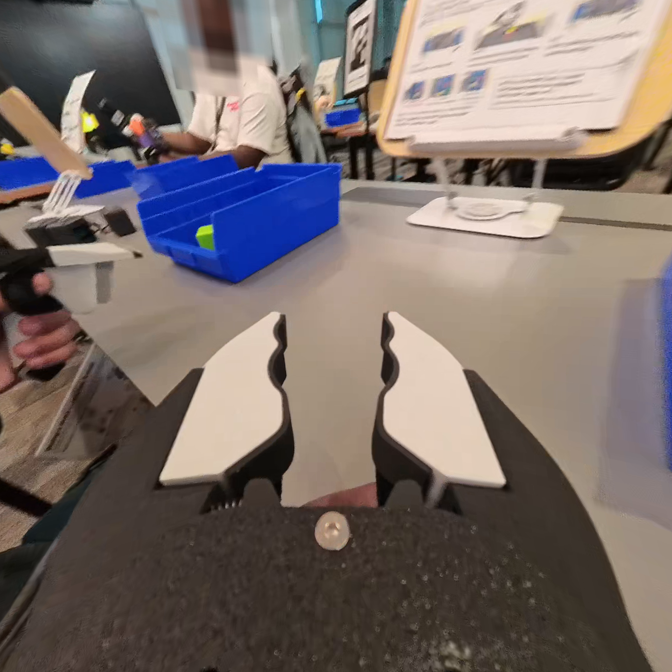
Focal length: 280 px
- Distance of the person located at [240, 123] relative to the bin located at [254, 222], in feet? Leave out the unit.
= 3.6
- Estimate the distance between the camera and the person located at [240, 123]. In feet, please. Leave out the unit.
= 3.8
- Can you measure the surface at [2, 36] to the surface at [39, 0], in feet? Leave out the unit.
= 1.5
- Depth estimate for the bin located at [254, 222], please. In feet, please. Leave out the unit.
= 1.3
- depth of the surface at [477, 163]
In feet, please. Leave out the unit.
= 6.9
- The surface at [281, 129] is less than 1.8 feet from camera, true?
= no
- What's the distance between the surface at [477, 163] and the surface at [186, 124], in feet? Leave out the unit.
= 13.3
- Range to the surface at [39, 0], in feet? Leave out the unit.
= 7.8
